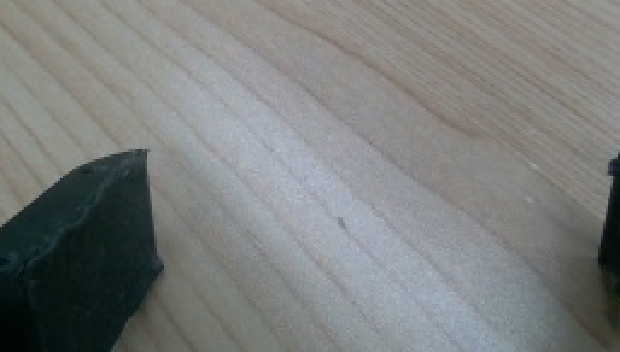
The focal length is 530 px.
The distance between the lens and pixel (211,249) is 10 centimeters.
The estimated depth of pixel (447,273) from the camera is 10 centimeters.
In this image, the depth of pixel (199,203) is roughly 11 centimeters.
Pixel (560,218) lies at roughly 10 centimeters from the camera.
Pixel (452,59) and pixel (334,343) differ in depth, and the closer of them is pixel (334,343).
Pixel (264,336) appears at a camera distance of 10 centimeters.
